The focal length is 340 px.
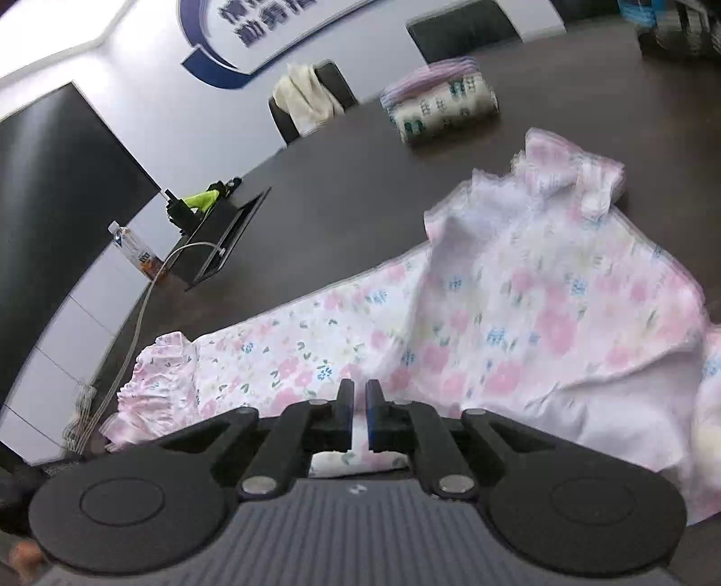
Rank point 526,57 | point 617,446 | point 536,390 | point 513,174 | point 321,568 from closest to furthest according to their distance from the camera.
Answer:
1. point 321,568
2. point 617,446
3. point 536,390
4. point 513,174
5. point 526,57

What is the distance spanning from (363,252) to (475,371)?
0.179m

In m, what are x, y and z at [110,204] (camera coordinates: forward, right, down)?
(1.698, -1.677, -0.695)

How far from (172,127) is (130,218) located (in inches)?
35.33

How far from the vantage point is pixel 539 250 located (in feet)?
0.609

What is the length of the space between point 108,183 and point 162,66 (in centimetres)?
105.6

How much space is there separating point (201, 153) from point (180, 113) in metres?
0.407

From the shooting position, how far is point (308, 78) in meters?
1.420

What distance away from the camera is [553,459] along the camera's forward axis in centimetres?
6.0

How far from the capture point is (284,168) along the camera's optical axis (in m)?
0.786

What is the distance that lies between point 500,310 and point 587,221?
89 mm

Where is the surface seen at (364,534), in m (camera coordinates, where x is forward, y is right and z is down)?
(0.044, 0.001, 0.036)

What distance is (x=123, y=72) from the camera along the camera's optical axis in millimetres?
1720

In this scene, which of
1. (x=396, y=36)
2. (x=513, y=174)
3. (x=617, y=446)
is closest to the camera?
(x=617, y=446)

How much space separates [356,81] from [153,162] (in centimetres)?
167.1

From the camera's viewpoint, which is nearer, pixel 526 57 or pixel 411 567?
pixel 411 567

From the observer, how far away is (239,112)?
2.095 meters

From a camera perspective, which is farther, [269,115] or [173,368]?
[269,115]

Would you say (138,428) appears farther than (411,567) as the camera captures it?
Yes

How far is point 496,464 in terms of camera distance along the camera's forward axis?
0.208 feet

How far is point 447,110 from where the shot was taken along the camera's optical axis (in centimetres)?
37.4

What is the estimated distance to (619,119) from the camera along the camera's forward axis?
0.769 feet

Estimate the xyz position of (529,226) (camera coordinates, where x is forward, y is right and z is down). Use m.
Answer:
(0.204, 0.115, -0.057)
